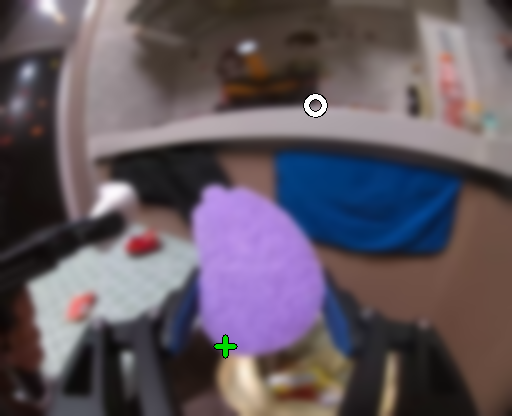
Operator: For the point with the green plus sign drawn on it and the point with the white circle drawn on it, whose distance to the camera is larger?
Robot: The point with the white circle drawn on it.
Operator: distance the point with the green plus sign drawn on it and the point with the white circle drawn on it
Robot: Roughly 957 mm.
